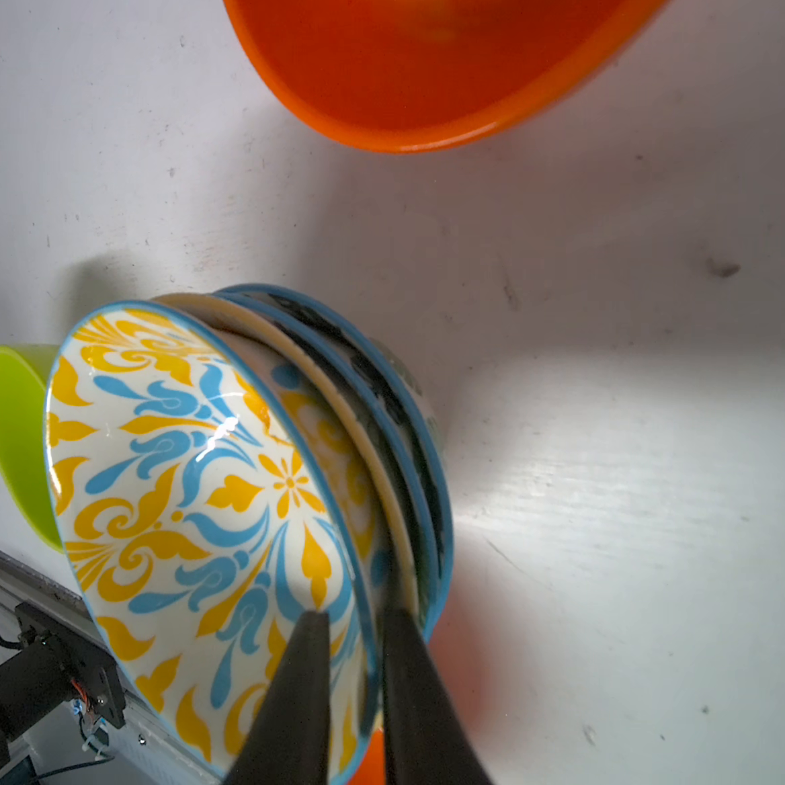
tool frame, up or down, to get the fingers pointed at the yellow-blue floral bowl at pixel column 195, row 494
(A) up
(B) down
(B) down
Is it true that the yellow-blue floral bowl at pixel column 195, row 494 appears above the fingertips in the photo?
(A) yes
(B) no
(A) yes
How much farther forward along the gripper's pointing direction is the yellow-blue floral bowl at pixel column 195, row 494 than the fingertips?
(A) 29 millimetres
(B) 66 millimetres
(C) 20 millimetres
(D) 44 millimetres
(B) 66 millimetres
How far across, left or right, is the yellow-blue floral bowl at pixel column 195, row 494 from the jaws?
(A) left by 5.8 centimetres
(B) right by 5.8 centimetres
(A) left by 5.8 centimetres
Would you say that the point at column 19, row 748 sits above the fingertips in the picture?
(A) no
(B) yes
(A) no
